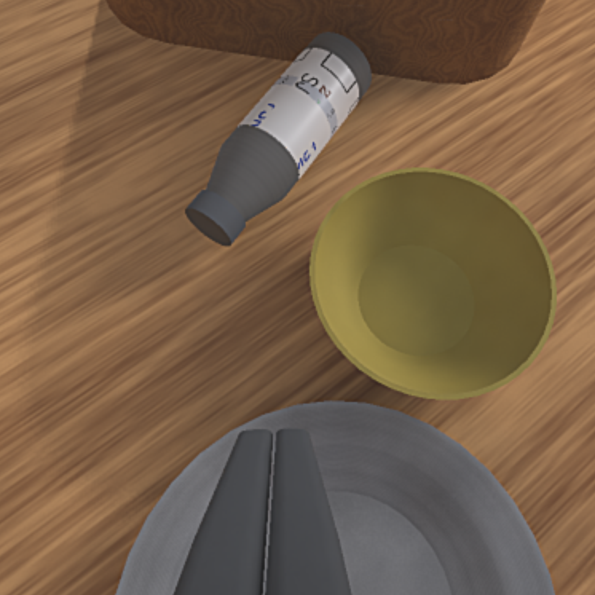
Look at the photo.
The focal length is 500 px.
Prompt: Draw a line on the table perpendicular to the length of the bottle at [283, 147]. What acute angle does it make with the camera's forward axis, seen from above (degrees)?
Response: about 57 deg

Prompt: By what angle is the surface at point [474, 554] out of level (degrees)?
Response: about 25 deg

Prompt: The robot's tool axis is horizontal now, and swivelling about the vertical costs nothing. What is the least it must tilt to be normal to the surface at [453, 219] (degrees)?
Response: about 39 deg

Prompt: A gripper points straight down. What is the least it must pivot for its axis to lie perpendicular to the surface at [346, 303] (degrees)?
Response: about 49 deg

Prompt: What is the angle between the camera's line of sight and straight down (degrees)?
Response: about 20 deg

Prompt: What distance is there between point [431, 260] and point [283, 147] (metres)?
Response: about 0.104 m

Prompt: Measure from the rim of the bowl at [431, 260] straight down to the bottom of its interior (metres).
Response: about 0.036 m

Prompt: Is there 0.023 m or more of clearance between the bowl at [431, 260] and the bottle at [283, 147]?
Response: yes

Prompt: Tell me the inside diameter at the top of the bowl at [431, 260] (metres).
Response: about 0.117 m

